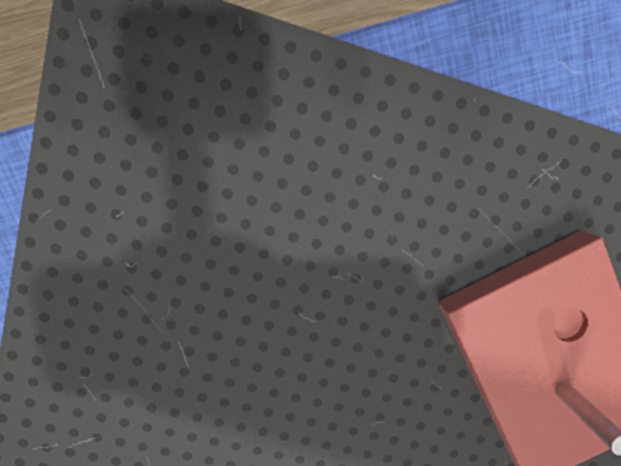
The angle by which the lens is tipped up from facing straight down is 10 degrees.
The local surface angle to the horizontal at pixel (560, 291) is 0 degrees.
